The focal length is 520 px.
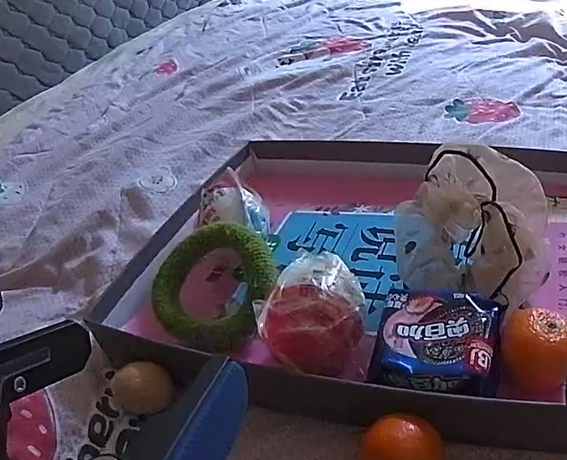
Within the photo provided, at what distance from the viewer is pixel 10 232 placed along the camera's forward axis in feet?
1.51

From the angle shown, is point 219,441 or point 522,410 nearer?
point 219,441

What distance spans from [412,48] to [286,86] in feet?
0.59

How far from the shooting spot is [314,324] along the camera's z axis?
23.0cm

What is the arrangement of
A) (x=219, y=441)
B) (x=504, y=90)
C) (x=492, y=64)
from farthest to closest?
(x=492, y=64) > (x=504, y=90) > (x=219, y=441)

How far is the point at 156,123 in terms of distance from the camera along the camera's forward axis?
57.3cm

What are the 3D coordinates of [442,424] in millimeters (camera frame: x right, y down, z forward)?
(67, 87, 209)

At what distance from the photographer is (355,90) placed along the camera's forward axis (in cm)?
55.6

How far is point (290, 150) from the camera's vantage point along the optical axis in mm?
440

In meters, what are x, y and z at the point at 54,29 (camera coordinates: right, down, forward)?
(-0.457, -0.367, 0.861)

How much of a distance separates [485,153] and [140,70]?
0.61 metres

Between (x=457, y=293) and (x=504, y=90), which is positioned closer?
(x=457, y=293)

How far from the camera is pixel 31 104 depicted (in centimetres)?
77.6

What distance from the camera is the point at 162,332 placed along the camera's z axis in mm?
316

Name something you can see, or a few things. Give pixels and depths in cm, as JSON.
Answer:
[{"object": "loose orange", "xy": [403, 455], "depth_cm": 18.9}]

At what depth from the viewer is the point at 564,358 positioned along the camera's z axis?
0.20 meters

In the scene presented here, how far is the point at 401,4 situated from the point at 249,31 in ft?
0.85

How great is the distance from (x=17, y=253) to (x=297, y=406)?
32.4cm
